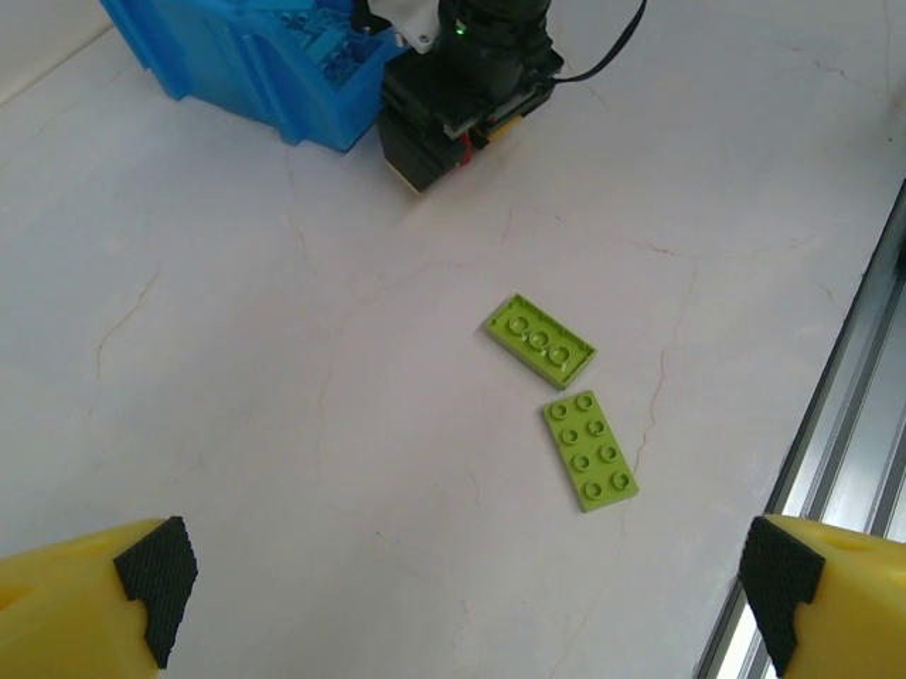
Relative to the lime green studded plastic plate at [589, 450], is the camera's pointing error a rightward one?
No.

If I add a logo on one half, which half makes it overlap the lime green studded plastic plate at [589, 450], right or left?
Right.

